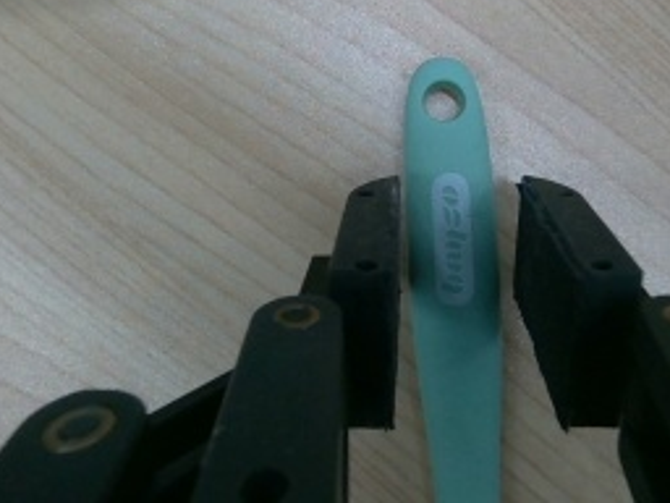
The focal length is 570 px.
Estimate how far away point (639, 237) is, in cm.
11.5
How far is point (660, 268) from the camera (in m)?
0.115
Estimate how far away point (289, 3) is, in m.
0.114
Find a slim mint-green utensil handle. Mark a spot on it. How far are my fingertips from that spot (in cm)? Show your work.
Where the fingertips would meet: pixel (457, 221), depth ≈ 11.2 cm
Slim mint-green utensil handle: pixel (448, 182), depth ≈ 9.0 cm
Forward = object depth - fingertip depth = 9.0 - 11.2 = -2.2 cm
Right of the fingertips ≈ -0.3 cm
Down from the fingertips ≈ -0.7 cm
Total distance = √(forward² + right² + down²) = √((-2.2)² + (-0.3)² + (-0.7)²) = 2.3 cm
